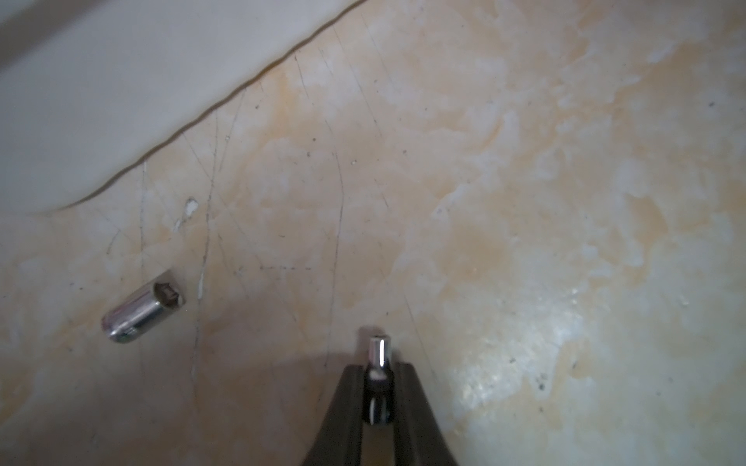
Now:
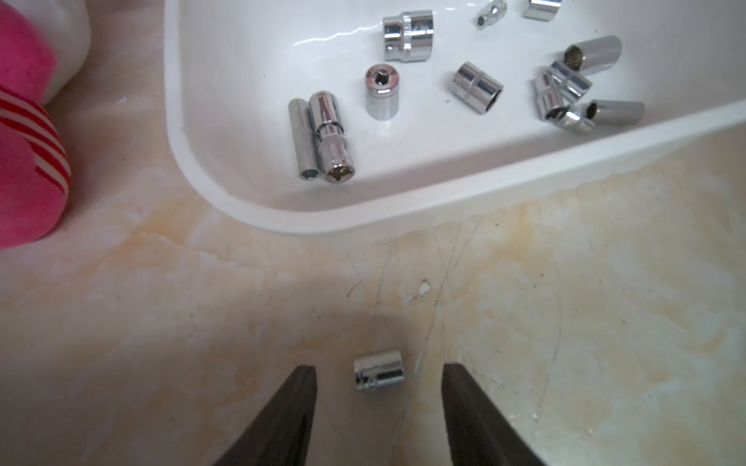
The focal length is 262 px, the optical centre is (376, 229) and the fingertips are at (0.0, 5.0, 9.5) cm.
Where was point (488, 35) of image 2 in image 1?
out of view
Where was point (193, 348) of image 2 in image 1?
out of view
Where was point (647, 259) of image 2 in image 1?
[419, 78]
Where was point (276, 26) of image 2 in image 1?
out of view
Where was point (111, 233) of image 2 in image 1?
out of view
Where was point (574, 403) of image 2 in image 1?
[367, 252]
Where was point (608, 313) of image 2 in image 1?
[388, 149]
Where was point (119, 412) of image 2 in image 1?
out of view
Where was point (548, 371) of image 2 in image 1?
[337, 232]
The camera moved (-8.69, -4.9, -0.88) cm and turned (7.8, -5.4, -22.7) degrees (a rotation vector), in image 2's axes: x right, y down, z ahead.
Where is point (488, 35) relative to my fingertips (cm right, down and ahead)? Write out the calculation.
Match in image 1: out of view, so can't triangulate
Estimated depth ≈ 17.9 cm
Right of the camera ≈ 7.7 cm
Down from the camera ≈ -12.4 cm
Offset = (right, down, depth) − fingertips = (7.7, -12.4, 17.9) − (0.0, 5.0, 9.5) = (7.7, -17.4, 8.4) cm
Is that point where the fingertips would close? no
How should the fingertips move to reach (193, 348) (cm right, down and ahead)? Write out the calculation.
Match in image 1: out of view, so can't triangulate
Estimated depth ≈ 12.4 cm
Right of the camera ≈ -8.7 cm
Down from the camera ≈ 5.3 cm
Offset = (right, down, depth) − fingertips = (-8.7, 5.3, 12.4) − (0.0, 5.0, 9.5) = (-8.7, 0.3, 2.9) cm
Is that point where the fingertips would close? no
